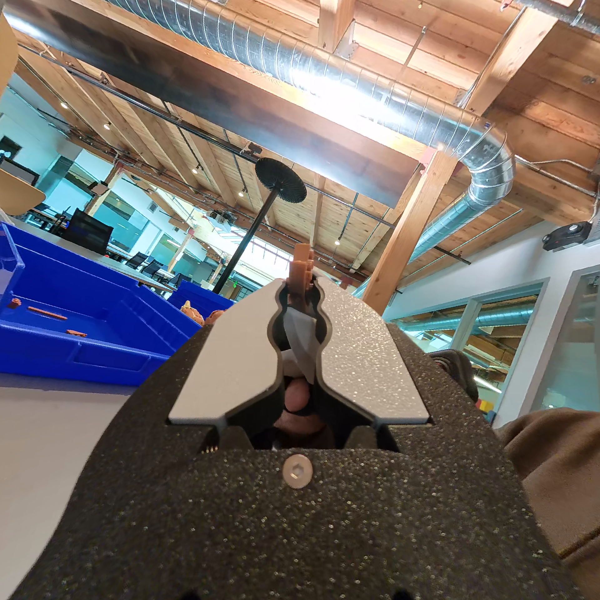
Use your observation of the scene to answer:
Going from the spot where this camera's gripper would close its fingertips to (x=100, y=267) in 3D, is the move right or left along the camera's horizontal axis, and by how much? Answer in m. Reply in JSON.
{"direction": "left", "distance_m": 0.389}

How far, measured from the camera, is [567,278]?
194.9 cm

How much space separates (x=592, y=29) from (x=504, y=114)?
101.4 cm

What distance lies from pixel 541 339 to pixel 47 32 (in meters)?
5.513

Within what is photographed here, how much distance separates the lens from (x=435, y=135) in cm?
171.4

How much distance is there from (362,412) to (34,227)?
303.8 centimetres

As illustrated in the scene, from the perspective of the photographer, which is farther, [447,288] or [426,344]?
[426,344]

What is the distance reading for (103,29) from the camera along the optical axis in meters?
2.545

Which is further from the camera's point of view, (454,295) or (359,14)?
(454,295)

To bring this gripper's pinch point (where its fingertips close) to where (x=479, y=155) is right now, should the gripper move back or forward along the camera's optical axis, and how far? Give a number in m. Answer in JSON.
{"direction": "forward", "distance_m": 1.539}

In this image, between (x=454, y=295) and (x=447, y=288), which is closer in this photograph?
(x=454, y=295)

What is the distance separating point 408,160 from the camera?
90.06 inches

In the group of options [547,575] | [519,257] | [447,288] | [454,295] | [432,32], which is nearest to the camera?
[547,575]

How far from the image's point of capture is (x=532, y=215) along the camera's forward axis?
2.633m

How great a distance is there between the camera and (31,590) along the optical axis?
0.040m

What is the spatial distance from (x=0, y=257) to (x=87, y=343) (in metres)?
0.138

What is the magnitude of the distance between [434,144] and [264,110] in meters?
1.594

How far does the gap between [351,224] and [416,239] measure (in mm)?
3149

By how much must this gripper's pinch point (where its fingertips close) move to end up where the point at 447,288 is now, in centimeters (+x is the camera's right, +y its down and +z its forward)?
(219.9, -16.5, 361.1)

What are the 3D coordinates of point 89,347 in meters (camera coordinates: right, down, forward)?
(-0.225, 0.051, 0.268)

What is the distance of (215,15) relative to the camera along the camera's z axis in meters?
1.805

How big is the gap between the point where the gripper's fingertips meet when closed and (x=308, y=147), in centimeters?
258.9

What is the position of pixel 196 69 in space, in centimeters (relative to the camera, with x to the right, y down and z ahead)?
(-101.7, -225.8, 246.4)

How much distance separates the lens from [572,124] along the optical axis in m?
1.936

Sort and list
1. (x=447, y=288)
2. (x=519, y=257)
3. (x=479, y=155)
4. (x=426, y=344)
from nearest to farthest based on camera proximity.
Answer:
(x=479, y=155), (x=519, y=257), (x=447, y=288), (x=426, y=344)

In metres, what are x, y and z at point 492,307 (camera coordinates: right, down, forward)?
(2.835, 0.113, 3.716)

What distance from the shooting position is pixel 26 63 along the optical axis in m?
4.773
